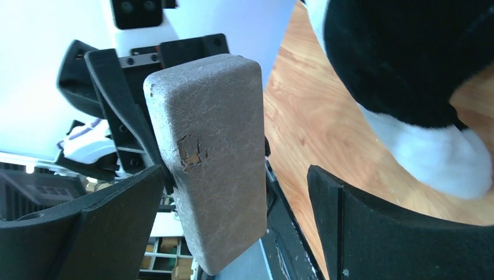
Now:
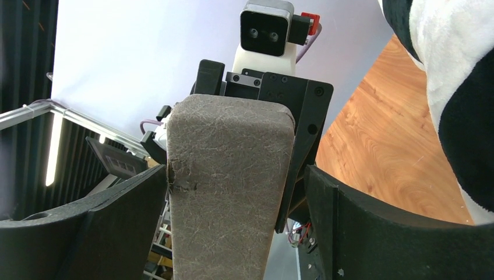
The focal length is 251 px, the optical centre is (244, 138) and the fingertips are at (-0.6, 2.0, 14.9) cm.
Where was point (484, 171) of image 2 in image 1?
[364, 77]
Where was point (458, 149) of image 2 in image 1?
[343, 64]
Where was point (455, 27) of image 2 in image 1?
out of view
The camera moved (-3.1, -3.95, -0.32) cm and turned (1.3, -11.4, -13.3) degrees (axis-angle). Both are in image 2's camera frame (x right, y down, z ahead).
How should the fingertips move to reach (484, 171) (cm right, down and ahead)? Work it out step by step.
In image 1: (364, 77)
Lens distortion: small
Without the rotation = (364, 77) rotated by (-1.3, 11.4, 13.3) degrees = (444, 114)
Parallax in y = 114 - 171 = -57 px
Pixels from centre = 114 - 138 = -24 px
Depth = (focal length * move down - pixels from centre * move ahead) / parallax = (251 * (-3.95) - (-24) * (-0.32)) / (-57) = (-991.45 - 7.68) / (-57) = -999.13 / (-57) = 17.5 cm
Right of the camera ~ 16.9 cm
Down from the camera ~ 2.3 cm
Offset = (right, down, depth) - fingertips = (16.9, 2.3, 17.5) - (-0.6, 2.0, 14.9) = (17.5, 0.3, 2.6) cm
Is that point where the fingertips would close? no
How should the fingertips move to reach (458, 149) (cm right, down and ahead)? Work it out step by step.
In image 1: (343, 64)
Lens distortion: small
Without the rotation = (343, 64) rotated by (-1.3, 11.4, 13.3) degrees = (421, 96)
Parallax in y = 96 - 149 = -53 px
Pixels from centre = 96 - 138 = -42 px
Depth = (focal length * move down - pixels from centre * move ahead) / parallax = (251 * (-3.95) - (-42) * (-0.32)) / (-53) = (-991.45 - 13.44) / (-53) = -1004.89 / (-53) = 19.0 cm
Right of the camera ~ 16.4 cm
Down from the camera ~ 0.8 cm
Offset = (right, down, depth) - fingertips = (16.4, 0.8, 19.0) - (-0.6, 2.0, 14.9) = (17.0, -1.2, 4.1) cm
Is that point where the fingertips would close? no
